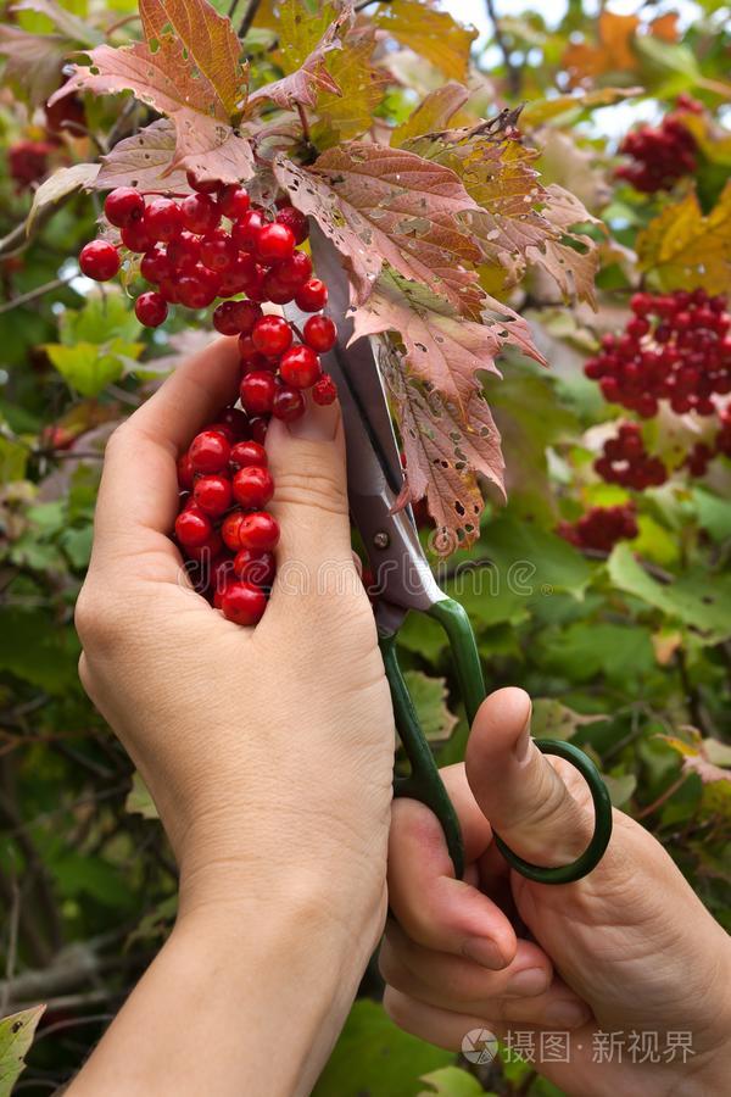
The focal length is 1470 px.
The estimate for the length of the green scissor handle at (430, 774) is 7.5 cm.
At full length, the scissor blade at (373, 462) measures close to 9.8 cm.
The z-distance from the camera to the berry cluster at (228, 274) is 33.0 cm.
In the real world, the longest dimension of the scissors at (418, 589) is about 16.5 cm.
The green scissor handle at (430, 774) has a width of 3.7 cm.
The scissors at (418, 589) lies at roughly 35.0 cm from the camera.
